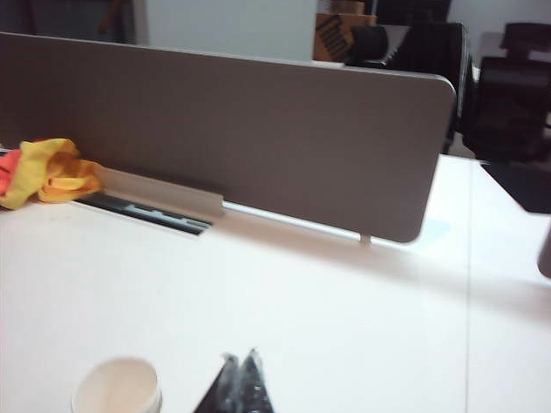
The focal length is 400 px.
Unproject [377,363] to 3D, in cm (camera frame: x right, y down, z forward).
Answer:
(13.7, 21.2, 53.5)

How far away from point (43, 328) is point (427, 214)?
80.6 cm

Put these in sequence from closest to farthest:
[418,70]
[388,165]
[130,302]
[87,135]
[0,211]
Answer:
[130,302], [388,165], [0,211], [87,135], [418,70]

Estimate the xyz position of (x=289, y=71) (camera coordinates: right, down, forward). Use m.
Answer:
(0.026, -0.241, 0.710)

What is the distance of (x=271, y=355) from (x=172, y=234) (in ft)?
1.234

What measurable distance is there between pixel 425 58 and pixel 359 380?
7.347 feet

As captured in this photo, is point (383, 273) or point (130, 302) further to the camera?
point (383, 273)

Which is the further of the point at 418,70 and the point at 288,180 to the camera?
the point at 418,70

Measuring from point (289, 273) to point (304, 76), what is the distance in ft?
1.157

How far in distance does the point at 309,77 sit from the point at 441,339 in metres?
0.474

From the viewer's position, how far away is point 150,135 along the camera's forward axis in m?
0.911

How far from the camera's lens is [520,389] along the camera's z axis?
1.652 feet

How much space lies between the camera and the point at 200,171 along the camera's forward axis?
89.9cm

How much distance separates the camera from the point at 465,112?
2507 millimetres

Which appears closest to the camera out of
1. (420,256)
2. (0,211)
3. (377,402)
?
(377,402)

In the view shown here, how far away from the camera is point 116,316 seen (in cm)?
60.1

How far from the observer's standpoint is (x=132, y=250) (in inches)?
30.11

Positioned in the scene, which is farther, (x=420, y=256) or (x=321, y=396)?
(x=420, y=256)

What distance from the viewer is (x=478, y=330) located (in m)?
0.600

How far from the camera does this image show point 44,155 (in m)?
0.915

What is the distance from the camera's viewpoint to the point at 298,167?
2.586 ft

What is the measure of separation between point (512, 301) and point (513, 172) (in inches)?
27.19

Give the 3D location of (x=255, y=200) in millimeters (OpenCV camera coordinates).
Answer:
(-45, -13, 873)
